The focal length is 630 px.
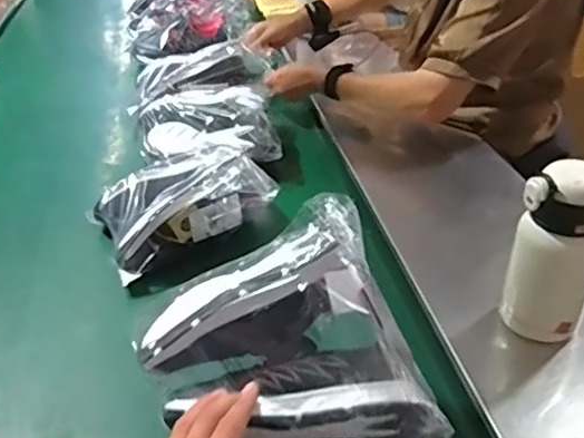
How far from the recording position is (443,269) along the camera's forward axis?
113.3 centimetres

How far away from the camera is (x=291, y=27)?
142.1 cm

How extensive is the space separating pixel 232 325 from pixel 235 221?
0.313 metres

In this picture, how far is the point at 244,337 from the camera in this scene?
59.1 cm

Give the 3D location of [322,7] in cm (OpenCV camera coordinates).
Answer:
(6.0, -47.3, 141.9)

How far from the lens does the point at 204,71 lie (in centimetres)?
124.5

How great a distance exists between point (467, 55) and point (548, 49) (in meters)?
0.173

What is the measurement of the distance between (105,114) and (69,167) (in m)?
0.184

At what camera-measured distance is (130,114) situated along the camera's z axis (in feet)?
4.022

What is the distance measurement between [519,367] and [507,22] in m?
0.544

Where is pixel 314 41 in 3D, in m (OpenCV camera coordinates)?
(0.045, -0.412, 1.475)

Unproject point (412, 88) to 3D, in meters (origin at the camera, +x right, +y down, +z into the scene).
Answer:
(0.185, -0.206, 1.022)

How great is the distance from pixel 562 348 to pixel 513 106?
55.9cm

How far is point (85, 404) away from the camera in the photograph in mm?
663

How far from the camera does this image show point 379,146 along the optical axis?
116.6cm

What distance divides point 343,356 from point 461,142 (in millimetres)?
645

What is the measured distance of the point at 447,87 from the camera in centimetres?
100.2

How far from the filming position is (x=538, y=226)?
2.169ft
